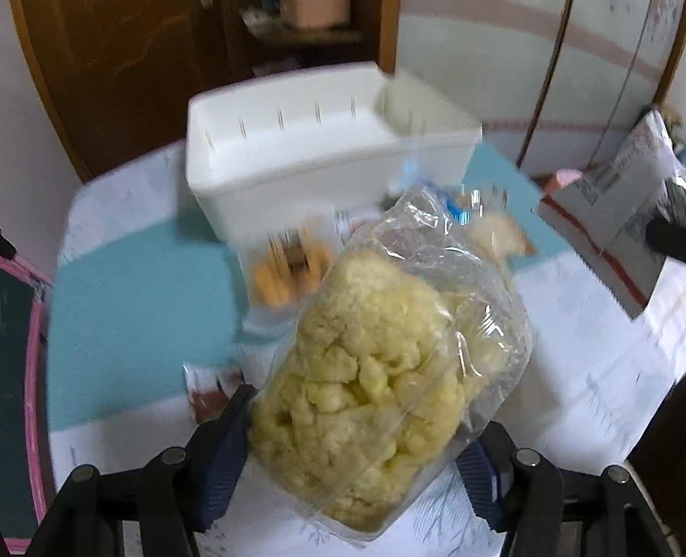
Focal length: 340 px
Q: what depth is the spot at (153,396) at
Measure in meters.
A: The camera is separated from the spot at (153,396) by 0.244 m.
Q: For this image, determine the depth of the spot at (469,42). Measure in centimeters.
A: The range from the camera to the spot at (469,42) is 82.1 cm.
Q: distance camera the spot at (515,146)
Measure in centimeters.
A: Along the camera's viewing axis, the spot at (515,146) is 129.2 cm out.
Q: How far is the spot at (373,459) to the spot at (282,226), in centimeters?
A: The real-world distance between the spot at (373,459) and the spot at (282,226) is approximately 29.2 cm.
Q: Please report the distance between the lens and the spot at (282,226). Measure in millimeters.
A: Seen from the camera, the spot at (282,226) lies at a depth of 342 mm.
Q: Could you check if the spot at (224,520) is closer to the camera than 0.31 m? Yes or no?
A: Yes
